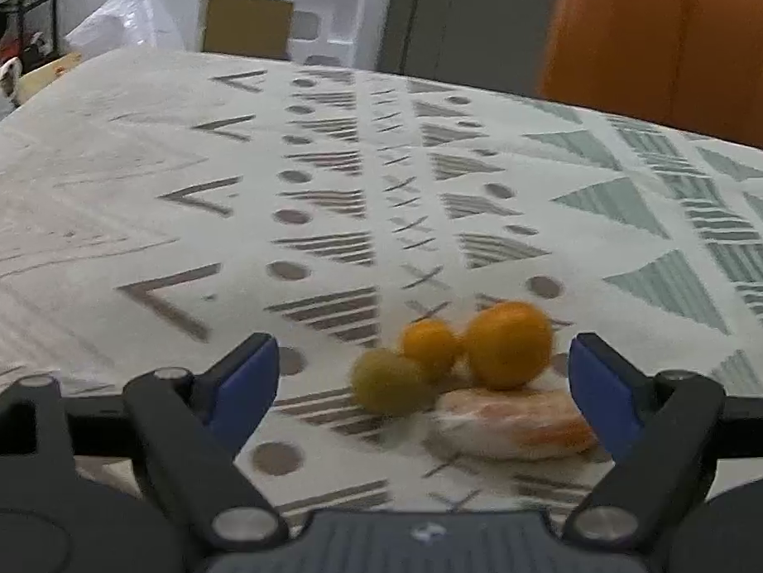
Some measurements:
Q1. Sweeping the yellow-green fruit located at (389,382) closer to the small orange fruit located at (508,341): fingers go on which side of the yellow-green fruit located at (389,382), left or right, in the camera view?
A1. left

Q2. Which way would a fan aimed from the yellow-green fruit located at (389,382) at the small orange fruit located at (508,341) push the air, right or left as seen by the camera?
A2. right

